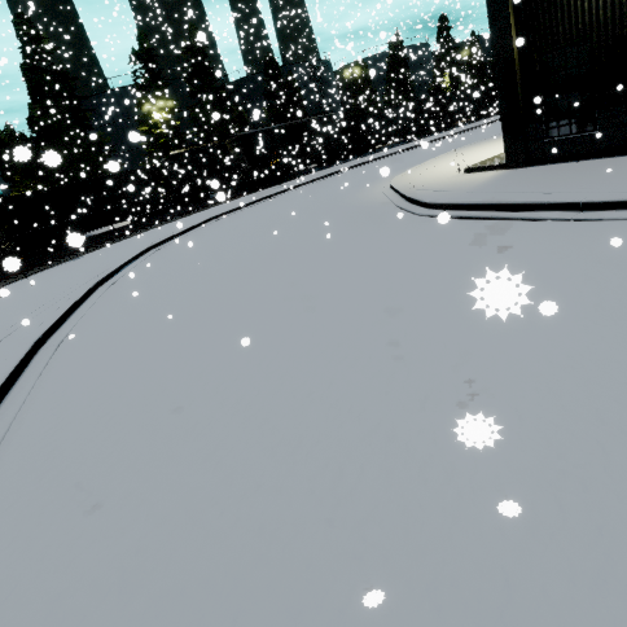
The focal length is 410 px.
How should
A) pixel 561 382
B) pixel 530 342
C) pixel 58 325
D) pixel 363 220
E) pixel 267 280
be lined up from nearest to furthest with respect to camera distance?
pixel 561 382 < pixel 530 342 < pixel 267 280 < pixel 58 325 < pixel 363 220

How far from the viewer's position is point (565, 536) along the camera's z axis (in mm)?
2636

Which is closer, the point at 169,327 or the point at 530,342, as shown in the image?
the point at 530,342

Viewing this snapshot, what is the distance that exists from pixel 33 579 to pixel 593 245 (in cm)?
796

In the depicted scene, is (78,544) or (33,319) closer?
(78,544)

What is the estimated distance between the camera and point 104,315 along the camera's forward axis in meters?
10.6

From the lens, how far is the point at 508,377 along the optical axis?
4107mm

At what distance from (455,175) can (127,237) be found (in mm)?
21738

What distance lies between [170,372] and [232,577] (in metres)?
3.83

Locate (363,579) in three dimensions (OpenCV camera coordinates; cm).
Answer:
(32, 165, 276)

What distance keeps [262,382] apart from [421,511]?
270cm

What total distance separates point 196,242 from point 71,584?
52.6 feet

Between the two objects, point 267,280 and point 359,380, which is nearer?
point 359,380

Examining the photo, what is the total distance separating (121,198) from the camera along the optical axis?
32246 millimetres

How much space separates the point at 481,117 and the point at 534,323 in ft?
202

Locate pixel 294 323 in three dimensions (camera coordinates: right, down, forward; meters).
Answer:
(-0.30, 0.13, 6.83)

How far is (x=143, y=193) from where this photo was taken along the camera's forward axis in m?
32.4

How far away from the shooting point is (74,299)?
11986 millimetres

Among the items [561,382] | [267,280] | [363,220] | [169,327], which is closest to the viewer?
[561,382]

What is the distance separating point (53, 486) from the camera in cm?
457

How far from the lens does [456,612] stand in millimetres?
2452

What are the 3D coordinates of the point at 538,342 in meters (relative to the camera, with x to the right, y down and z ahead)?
(2.45, 0.30, 4.51)

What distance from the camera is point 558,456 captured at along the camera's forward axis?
3.16 metres
